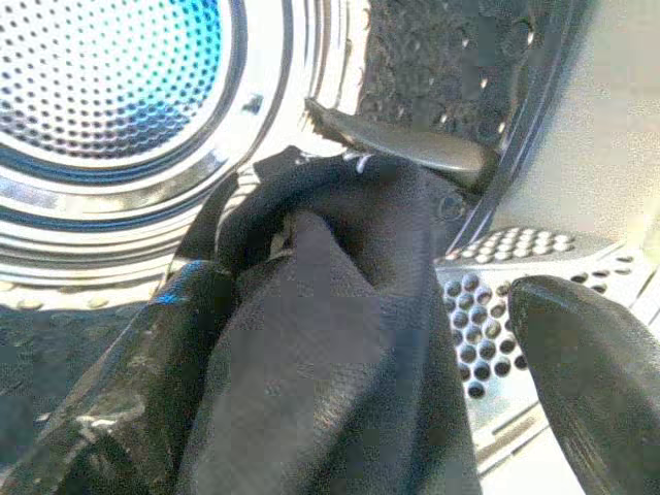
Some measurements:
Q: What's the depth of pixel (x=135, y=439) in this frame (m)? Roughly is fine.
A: approximately 0.06 meters
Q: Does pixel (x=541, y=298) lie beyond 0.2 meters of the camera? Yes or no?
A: no
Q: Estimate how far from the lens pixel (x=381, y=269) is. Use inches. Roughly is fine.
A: approximately 3 inches
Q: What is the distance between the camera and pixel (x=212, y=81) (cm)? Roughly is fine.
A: approximately 54 centimeters
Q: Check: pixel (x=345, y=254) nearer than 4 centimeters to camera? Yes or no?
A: no
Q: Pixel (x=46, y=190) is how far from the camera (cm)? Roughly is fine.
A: approximately 49 centimeters
